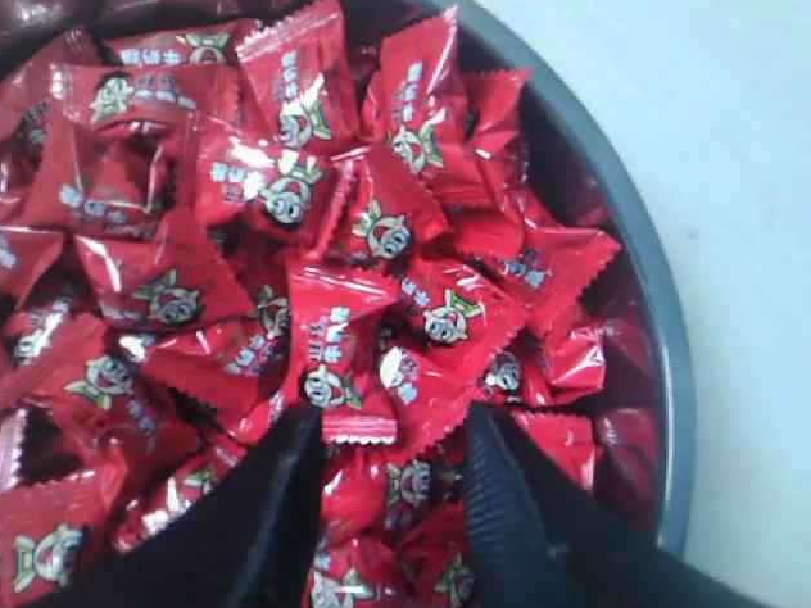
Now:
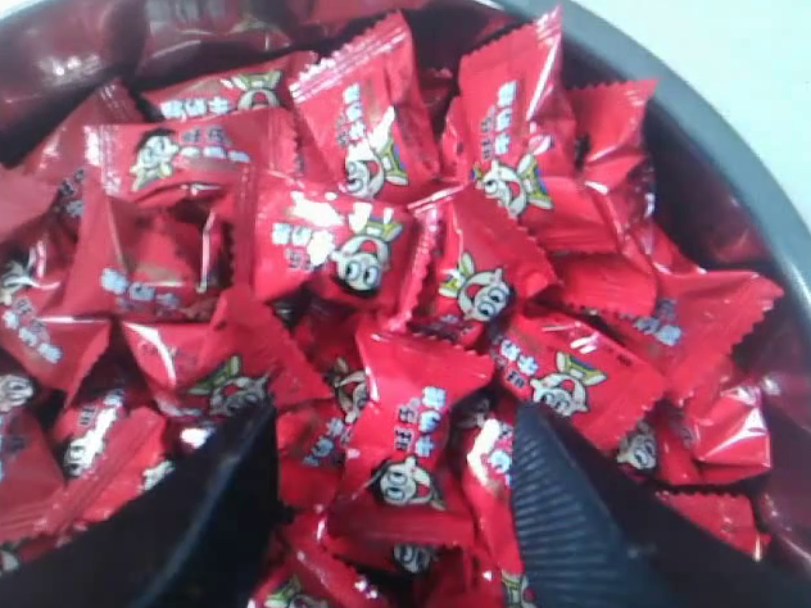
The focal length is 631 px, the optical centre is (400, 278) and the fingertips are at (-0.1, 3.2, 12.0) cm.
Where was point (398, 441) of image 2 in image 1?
[311, 352]
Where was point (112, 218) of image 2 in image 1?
[73, 141]
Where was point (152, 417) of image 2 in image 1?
[95, 321]
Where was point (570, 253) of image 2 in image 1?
[458, 206]
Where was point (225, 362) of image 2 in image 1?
[164, 273]
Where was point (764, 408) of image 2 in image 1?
[603, 344]
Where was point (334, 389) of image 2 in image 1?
[259, 310]
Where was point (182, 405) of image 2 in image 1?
[124, 309]
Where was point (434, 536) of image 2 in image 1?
[352, 433]
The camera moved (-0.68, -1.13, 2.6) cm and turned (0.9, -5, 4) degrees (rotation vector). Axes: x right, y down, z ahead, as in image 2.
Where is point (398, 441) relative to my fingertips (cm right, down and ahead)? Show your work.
Match in image 1: (311, 352)
Lens distortion: small
With the camera's turn undone = (311, 352) rotated by (-0.9, 5, -4) degrees = (372, 366)
Shift in y = 366 - 441 = -75 px
Pixels from centre = 366 - 278 = 88 px
Depth = (focal length * move down - pixels from centre * move ahead) / shift = (631 * (-1.13) - 88 * 2.6) / (-75) = (-713.03 - 228.8) / (-75) = -941.83 / (-75) = 12.6 cm
Right of the camera = (x - centre x) * depth / focal length = (398 - 400) * 12.6 / 631 = 0.0 cm
Down from the camera = (y - centre y) * depth / focal length = (441 - 278) * 12.6 / 631 = 3.3 cm
Offset = (right, down, depth) - fingertips = (0.0, 3.3, 12.6) - (-0.1, 3.2, 12.0) = (0.1, 0.1, 0.6) cm
Is that point where the fingertips would close? maybe
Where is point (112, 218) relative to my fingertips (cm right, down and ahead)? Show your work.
Match in image 1: (73, 141)
Lens distortion: small
With the camera's turn undone = (73, 141) rotated by (-0.9, 5, -4) degrees = (133, 177)
Shift in y = 177 - 218 = -41 px
Pixels from centre = 177 - 278 = -101 px
Depth = (focal length * move down - pixels from centre * move ahead) / shift = (631 * (-1.13) - (-101) * 2.6) / (-41) = (-713.03 - (-262.6)) / (-41) = -450.43 / (-41) = 11.0 cm
Right of the camera = (x - centre x) * depth / focal length = (112 - 400) * 11.0 / 631 = -5.0 cm
Down from the camera = (y - centre y) * depth / focal length = (218 - 278) * 11.0 / 631 = -1.0 cm
Offset = (right, down, depth) - fingertips = (-5.0, -1.0, 11.0) - (-0.1, 3.2, 12.0) = (-4.9, -4.2, -1.0) cm
Is that point where the fingertips would close? no
